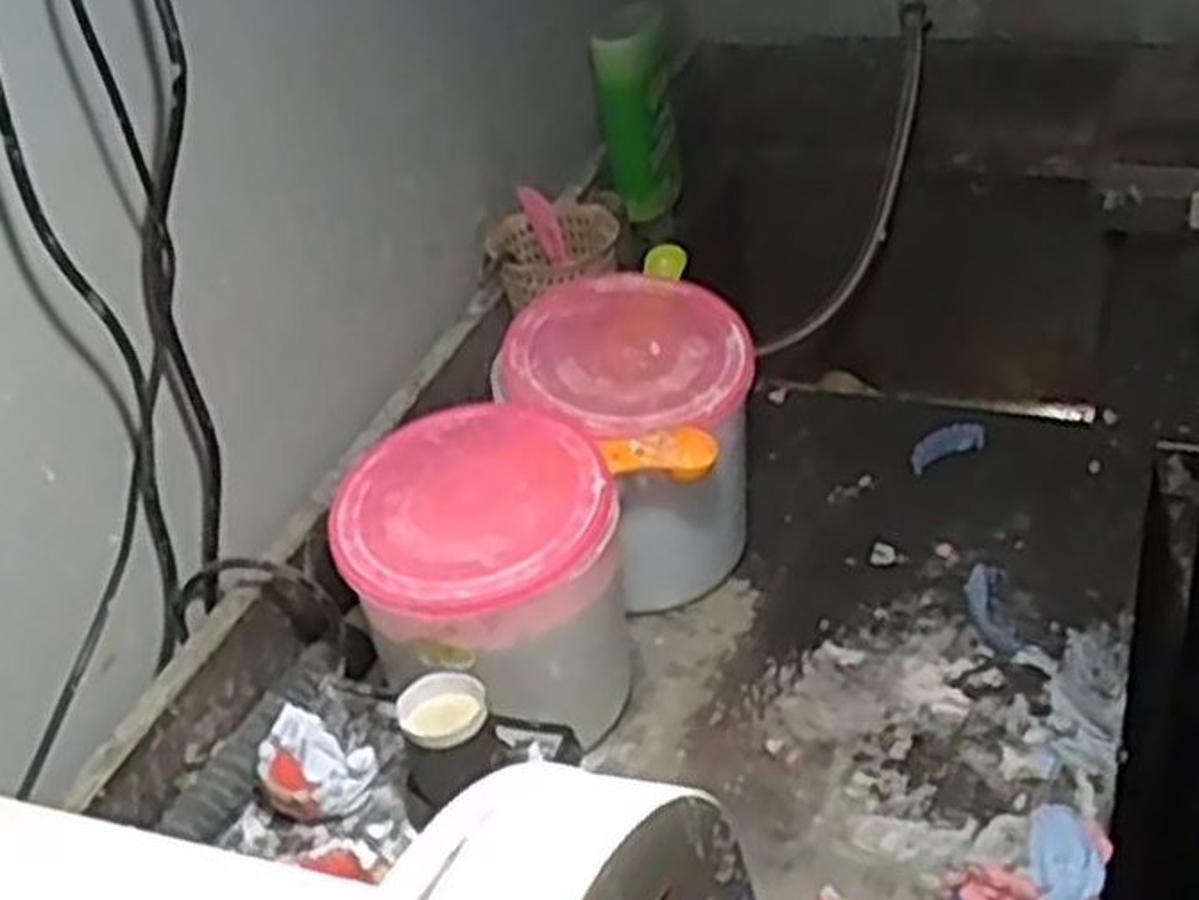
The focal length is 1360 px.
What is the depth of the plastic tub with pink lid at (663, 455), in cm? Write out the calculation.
Endpoints: (630, 272), (630, 613)
True span ≈ 22.6 cm
Span in the image = 613 - 272 = 341 px
Distance from the camera = focal length · true span / span in the image = 1360 · 22.6 / 341 = 90.1 cm
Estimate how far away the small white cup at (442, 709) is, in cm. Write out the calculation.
Endpoints: (395, 709), (488, 709)
True span ≈ 4.5 cm
Span in the image = 488 - 395 = 93 px
Distance from the camera = focal length · true span / span in the image = 1360 · 4.5 / 93 = 65.8 cm
